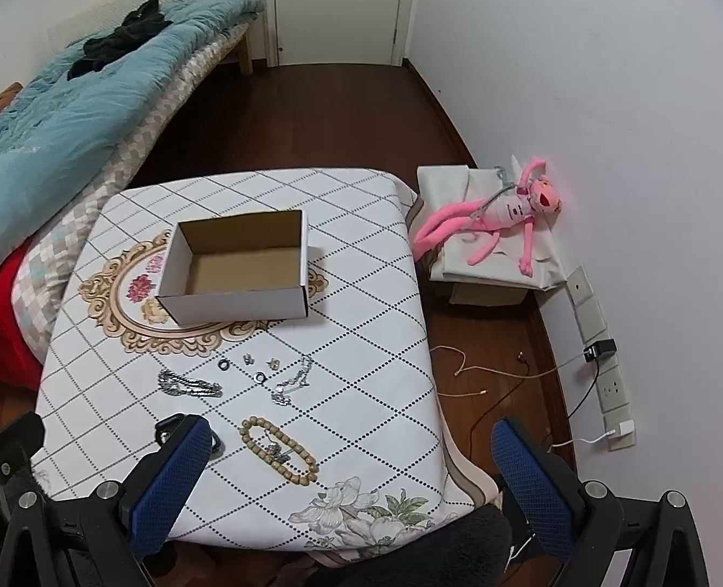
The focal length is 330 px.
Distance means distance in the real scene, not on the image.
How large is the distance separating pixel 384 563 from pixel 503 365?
70.2 cm

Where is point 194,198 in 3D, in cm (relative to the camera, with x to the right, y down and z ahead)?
(-28.6, -16.9, 51.0)

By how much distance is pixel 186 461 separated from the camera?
0.268 ft

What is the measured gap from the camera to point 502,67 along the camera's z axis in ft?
2.878

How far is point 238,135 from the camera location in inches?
53.45

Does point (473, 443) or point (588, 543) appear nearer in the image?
point (588, 543)

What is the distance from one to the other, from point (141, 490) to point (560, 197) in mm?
932

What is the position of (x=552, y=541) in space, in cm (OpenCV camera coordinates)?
(5.0, 6.1, 5.7)

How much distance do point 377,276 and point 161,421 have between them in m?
0.324

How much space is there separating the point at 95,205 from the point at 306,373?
1.903 feet

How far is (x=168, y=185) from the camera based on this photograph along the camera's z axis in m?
0.529

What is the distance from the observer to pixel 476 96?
110.5 centimetres

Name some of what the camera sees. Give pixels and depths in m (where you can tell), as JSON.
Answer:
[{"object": "silver chain bracelet", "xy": [189, 386]}, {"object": "pink plush toy", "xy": [501, 215], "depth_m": 0.818}, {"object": "dark rug", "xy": [382, 577]}, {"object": "wooden bead bracelet", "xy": [279, 450]}, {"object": "thin silver necklace", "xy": [295, 380]}]

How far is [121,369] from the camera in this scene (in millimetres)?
345

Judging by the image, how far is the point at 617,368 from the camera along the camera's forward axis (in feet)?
1.800

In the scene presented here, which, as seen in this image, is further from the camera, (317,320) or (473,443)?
(473,443)

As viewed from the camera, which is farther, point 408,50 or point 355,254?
point 408,50

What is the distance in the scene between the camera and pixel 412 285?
44.4cm
